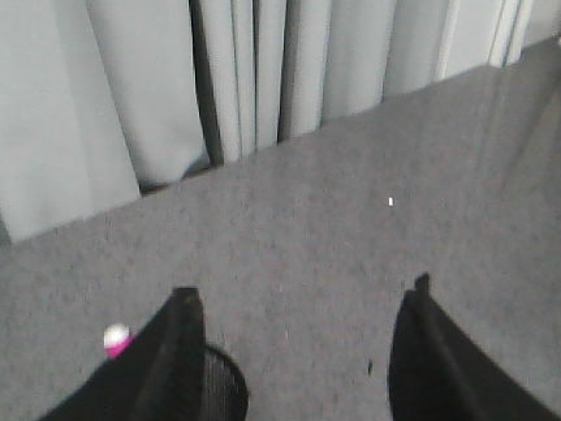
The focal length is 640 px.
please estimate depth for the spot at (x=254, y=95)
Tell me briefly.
Roughly 72.8 centimeters.
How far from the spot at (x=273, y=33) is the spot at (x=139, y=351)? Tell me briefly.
Just about 63.9 centimeters.
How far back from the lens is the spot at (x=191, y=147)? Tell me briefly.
I'd estimate 72.4 centimeters.
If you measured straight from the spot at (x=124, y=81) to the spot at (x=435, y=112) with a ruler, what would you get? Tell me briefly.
Roughly 42.3 centimeters.
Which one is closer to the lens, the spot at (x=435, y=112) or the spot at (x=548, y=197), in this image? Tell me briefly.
That's the spot at (x=548, y=197).
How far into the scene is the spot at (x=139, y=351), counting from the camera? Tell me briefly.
The depth is 9.0 centimeters.
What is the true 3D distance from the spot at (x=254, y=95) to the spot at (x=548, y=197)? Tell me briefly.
Somewhere around 34.6 centimeters.
